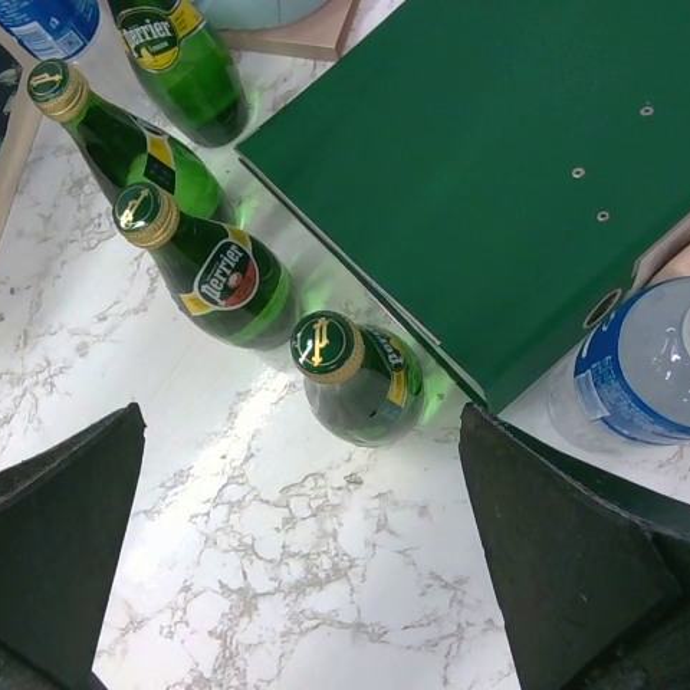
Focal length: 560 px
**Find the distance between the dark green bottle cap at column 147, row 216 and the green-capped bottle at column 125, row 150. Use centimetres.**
10.1 centimetres

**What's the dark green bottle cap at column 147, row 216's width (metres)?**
0.028 metres

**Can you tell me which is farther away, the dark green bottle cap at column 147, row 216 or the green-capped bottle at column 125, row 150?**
the green-capped bottle

